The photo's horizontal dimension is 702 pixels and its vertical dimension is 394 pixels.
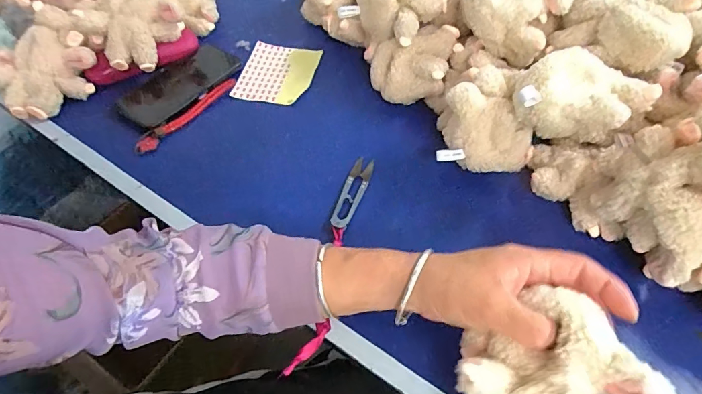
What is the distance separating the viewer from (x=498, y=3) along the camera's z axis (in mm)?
430

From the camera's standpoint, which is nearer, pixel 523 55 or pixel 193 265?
pixel 193 265

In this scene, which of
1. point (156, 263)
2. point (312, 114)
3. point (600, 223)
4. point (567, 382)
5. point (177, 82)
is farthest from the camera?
point (177, 82)

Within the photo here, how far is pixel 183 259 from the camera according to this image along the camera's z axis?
0.335m

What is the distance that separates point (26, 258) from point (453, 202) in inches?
14.29

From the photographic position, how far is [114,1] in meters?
0.536

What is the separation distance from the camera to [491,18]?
43.8cm

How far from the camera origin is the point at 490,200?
0.441m

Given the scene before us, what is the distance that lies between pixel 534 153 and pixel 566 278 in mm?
201

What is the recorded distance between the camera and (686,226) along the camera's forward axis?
0.319 m

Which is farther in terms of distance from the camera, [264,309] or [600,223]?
[600,223]

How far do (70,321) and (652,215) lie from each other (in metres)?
0.435

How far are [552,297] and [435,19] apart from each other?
0.378 meters

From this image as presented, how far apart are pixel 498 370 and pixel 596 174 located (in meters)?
0.235

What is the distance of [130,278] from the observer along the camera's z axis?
29.4 cm

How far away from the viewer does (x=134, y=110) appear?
1.920 ft

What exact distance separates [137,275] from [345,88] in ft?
1.178

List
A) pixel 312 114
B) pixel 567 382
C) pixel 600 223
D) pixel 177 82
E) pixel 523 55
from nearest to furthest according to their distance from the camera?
pixel 567 382 < pixel 600 223 < pixel 523 55 < pixel 312 114 < pixel 177 82

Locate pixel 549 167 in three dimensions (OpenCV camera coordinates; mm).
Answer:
(211, -31, 436)

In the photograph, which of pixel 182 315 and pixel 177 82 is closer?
pixel 182 315

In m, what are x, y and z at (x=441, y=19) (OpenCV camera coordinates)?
(0.113, -0.222, 0.513)

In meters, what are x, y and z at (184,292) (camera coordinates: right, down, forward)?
(-0.133, 0.077, 0.330)

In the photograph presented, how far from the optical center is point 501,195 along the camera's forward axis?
44.3 centimetres
